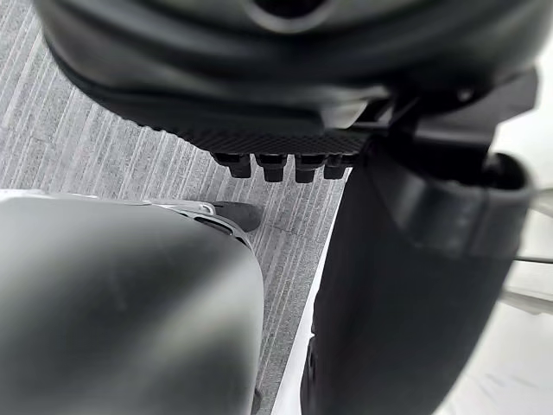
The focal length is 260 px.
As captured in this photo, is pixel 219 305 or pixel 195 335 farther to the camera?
pixel 219 305

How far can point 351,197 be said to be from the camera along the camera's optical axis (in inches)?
2.38

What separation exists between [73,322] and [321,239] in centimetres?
55.9

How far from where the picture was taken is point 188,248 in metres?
0.144

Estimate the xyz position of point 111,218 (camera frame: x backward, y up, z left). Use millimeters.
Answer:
(-140, 1, 95)

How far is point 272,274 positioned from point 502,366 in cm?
48.5

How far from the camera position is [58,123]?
0.569m

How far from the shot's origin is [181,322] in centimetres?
10.2

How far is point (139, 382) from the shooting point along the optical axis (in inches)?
4.16

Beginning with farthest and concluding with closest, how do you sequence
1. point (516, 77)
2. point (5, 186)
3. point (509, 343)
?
1. point (5, 186)
2. point (509, 343)
3. point (516, 77)

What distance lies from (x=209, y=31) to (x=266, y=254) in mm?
590

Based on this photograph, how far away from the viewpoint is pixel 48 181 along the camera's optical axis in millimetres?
571

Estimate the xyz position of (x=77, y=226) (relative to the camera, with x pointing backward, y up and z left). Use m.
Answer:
(-0.121, -0.003, 0.098)

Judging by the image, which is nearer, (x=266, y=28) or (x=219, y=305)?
(x=266, y=28)

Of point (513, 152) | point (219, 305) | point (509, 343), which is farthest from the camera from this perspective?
point (513, 152)

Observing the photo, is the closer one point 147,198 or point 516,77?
point 516,77

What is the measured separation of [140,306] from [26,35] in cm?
84.3

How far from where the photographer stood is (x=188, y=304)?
0.112 m

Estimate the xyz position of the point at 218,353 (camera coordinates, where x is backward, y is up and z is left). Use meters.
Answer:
(-0.115, -0.059, 0.031)

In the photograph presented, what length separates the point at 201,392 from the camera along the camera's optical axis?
0.098m

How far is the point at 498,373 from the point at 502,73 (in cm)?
20.3

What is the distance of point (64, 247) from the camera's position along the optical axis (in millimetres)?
100

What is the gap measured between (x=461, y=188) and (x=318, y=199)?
1.949 feet
